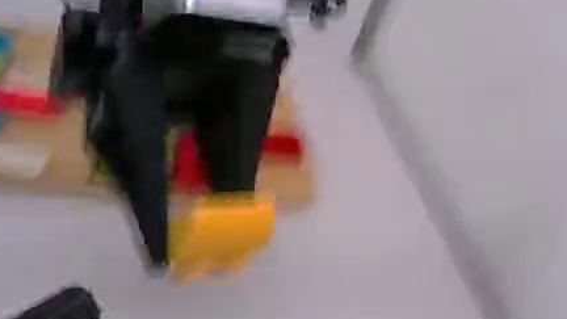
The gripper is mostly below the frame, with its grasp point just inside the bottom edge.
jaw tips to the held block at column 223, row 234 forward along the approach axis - 7 cm
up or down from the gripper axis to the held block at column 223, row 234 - down
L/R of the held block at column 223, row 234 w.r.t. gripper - left
